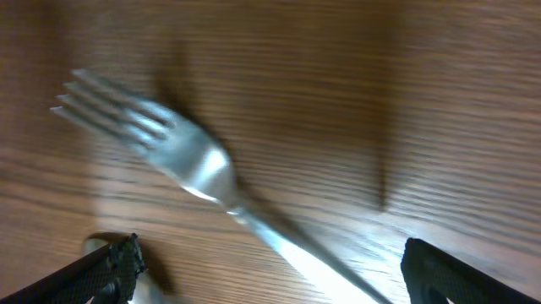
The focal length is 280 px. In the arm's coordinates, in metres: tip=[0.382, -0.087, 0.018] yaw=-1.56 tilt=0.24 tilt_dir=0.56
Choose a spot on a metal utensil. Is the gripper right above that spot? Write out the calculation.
Metal utensil: at (119, 114)
Going straight down, the gripper lands at: (275, 217)
Offset right in the image ≈ -0.067 m
Offset up in the image ≈ 0.045 m
Image right, in the arm's axes = (cos(yaw), sin(yaw)) = (cos(-1.56), sin(-1.56)) = (0.011, -1.000)
Image up, in the arm's axes = (-sin(yaw), cos(yaw)) = (1.000, 0.011)
Move = offset right × image right + offset up × image up = -0.067 × (0.011, -1.000) + 0.045 × (1.000, 0.011) = (0.044, 0.067) m
New position = tip + move = (0.382, -0.087) + (0.044, 0.067) = (0.426, -0.020) m
Distance to move = √(0.044² + 0.067²) = 0.080 m
Lined up (within 0.02 m)? 0.080 ≥ 0.02, so no
